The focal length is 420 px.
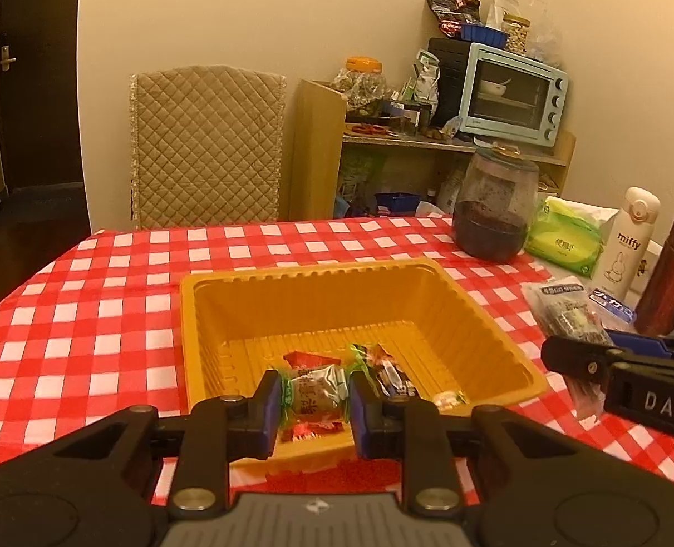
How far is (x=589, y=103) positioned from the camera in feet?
3.86

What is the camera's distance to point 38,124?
2241mm

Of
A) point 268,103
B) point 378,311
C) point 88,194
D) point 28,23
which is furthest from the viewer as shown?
point 28,23

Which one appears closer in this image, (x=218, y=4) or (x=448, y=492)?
(x=448, y=492)

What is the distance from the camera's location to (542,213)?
2.168ft

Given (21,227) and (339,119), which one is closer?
(339,119)

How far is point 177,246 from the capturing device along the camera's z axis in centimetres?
54.6

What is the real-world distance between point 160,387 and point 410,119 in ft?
3.43

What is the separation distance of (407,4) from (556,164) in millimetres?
798

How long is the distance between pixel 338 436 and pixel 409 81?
136.9 centimetres

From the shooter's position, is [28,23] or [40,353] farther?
[28,23]

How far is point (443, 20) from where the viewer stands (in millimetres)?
1218

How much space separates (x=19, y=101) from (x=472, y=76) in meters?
2.89

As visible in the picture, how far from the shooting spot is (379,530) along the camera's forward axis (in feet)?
0.17

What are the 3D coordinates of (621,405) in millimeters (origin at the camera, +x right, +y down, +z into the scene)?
(115, 52, 132)

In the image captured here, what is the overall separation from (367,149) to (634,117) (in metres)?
0.96

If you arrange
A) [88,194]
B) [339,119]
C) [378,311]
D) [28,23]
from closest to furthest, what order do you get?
1. [378,311]
2. [339,119]
3. [88,194]
4. [28,23]

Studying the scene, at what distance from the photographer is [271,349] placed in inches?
15.80

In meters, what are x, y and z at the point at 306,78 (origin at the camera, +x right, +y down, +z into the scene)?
(-0.095, -0.651, 1.277)

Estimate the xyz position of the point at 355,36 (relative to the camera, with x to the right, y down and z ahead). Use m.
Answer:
(0.071, -0.807, 1.253)

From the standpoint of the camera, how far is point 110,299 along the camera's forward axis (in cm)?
42.4

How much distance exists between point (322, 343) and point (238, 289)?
0.10m

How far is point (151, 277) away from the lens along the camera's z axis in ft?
1.56
